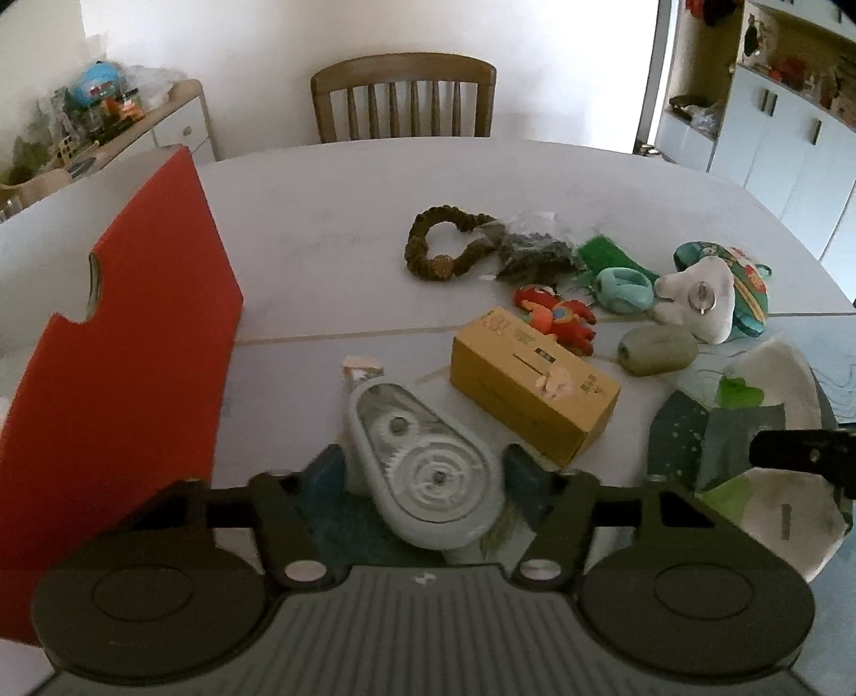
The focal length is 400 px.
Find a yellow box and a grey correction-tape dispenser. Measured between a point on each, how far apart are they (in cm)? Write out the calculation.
Yellow box: pixel (535, 386), depth ≈ 15.2 cm
Grey correction-tape dispenser: pixel (423, 466), depth ≈ 14.0 cm
Difference across the image ≈ 5.2 cm
Depth difference = 15.2 − 14.0 = 1.2 cm
Distance = √(difference across the image² + depth difference²) = √(5.2² + 1.2²) = 5.3 cm
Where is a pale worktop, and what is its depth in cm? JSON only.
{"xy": [332, 225], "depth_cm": 28.4}
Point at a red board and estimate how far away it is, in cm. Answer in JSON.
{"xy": [118, 375], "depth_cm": 10.2}
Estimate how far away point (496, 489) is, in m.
0.13
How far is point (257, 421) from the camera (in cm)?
17.8
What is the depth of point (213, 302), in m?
0.18
